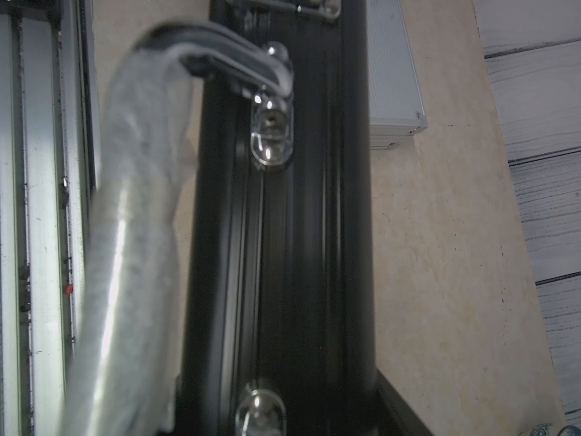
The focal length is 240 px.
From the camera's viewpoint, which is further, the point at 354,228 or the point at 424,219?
the point at 424,219

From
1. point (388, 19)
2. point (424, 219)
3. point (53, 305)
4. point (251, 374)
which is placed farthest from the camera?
point (424, 219)

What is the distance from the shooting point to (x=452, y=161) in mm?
424

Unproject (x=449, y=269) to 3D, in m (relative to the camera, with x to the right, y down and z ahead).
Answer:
(0.243, 0.075, 0.381)

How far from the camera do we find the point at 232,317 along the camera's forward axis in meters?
0.06

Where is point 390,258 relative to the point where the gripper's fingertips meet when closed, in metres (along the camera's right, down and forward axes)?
(0.142, -0.001, 0.252)

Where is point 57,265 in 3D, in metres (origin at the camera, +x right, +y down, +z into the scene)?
(-0.212, 0.040, 0.210)

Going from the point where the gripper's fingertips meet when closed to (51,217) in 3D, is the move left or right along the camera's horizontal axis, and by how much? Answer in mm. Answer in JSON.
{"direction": "left", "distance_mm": 216}

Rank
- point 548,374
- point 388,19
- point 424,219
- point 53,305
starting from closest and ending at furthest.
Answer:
point 53,305 → point 388,19 → point 424,219 → point 548,374

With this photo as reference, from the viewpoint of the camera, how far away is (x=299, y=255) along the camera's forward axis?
0.215 feet

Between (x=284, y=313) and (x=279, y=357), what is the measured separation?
0.40 inches

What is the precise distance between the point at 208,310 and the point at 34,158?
27.6 cm

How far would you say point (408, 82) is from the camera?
325 millimetres

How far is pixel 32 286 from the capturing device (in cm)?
20.1

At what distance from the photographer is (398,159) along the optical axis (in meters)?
0.38

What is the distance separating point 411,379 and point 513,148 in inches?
18.63

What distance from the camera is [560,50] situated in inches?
18.23

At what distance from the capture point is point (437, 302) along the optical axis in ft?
1.18

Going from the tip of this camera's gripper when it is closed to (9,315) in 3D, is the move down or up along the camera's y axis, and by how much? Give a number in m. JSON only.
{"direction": "down", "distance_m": 0.021}

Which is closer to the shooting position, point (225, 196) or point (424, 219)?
point (225, 196)

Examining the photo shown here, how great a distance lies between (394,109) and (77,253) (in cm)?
36.8

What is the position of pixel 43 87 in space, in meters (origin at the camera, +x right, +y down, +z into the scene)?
(-0.236, -0.115, 0.229)

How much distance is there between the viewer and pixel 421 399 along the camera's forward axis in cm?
32.2

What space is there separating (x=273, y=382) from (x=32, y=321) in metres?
0.26

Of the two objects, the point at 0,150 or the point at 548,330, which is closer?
the point at 0,150

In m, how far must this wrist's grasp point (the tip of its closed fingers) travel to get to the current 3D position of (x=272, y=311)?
0.04

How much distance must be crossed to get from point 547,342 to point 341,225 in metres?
0.61
